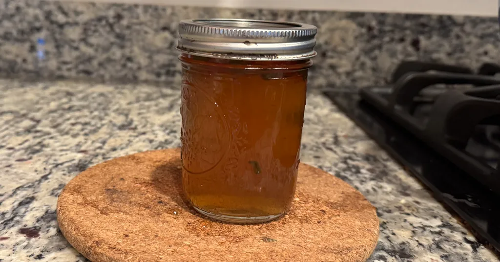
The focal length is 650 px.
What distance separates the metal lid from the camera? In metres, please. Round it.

0.33

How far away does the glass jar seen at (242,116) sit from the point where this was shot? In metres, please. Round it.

0.34

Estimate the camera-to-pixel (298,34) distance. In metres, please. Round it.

0.34

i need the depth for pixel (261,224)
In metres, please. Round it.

0.35

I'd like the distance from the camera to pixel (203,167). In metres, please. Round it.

0.36

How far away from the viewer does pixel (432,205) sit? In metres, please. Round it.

0.40

